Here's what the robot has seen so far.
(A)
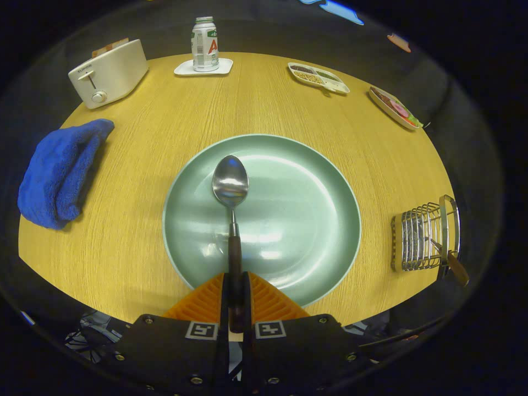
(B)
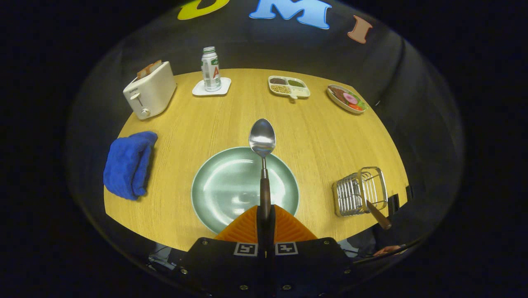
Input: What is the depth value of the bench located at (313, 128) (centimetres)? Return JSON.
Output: {"answer_cm": 37.5}
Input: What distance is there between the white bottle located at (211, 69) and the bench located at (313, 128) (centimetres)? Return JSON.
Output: {"answer_cm": 36.9}
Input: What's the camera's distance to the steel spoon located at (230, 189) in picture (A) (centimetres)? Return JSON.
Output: {"answer_cm": 17.1}
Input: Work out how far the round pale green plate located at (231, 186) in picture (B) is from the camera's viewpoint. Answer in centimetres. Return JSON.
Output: {"answer_cm": 24.2}
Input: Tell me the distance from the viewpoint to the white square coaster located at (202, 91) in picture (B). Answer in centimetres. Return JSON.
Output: {"answer_cm": 36.6}
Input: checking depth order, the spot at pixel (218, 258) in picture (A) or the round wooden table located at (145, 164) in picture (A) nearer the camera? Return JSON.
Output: {"answer": "spot at pixel (218, 258) in picture (A)"}
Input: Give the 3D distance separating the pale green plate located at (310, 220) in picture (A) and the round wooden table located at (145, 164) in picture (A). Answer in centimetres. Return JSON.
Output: {"answer_cm": 21.1}
